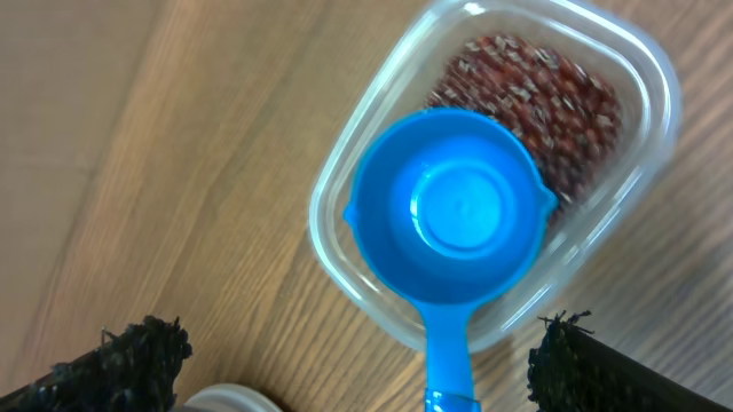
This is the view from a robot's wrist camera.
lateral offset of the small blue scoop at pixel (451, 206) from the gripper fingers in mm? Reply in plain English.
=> It comes to 48 millimeters right.
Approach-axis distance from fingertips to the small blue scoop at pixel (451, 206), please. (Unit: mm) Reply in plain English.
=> Roughly 116 millimeters.
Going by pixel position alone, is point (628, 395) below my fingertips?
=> Yes.
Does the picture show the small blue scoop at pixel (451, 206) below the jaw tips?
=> No.
